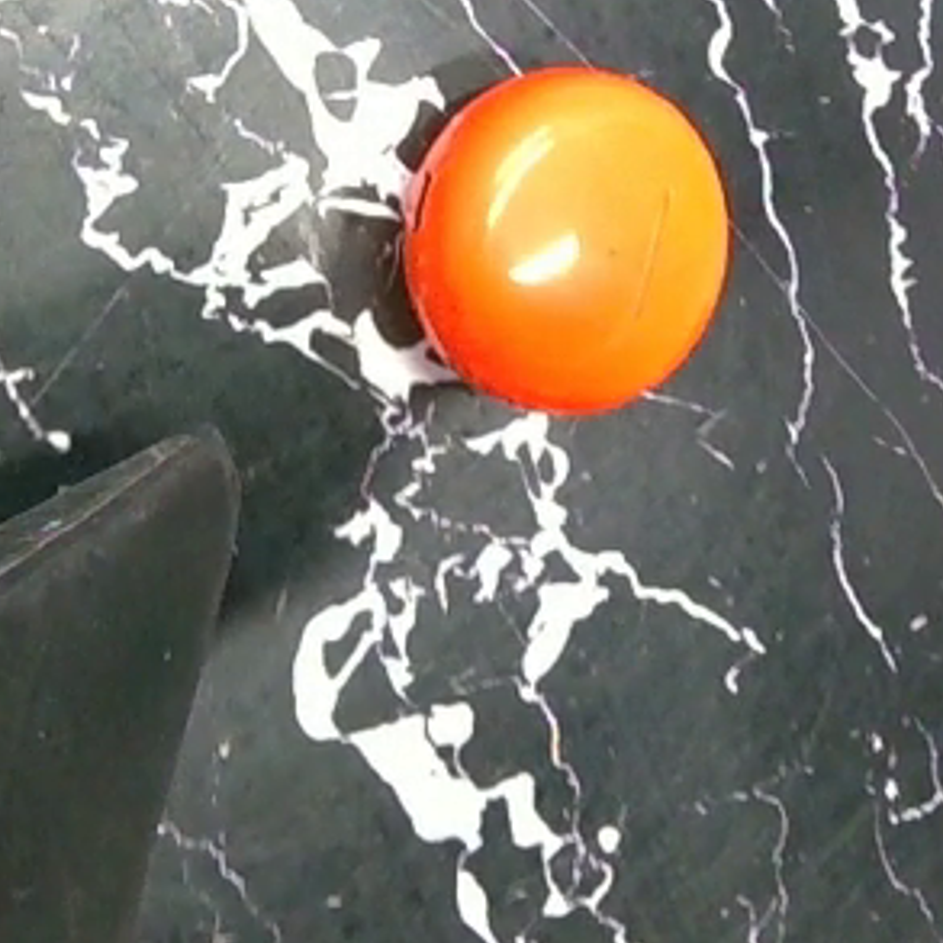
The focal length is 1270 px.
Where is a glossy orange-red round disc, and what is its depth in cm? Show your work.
Position in the image: (568, 223)
Endpoints: (566, 69), (566, 410)
Size in the image = 410 - 69 = 341 px
Real size: about 4.8 cm
Depth = focal length * real size / size in the image = 1270 * 4.8 / 341 = 17.9 cm
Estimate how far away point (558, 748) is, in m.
0.210
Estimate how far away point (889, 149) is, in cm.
23.2
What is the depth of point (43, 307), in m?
0.154
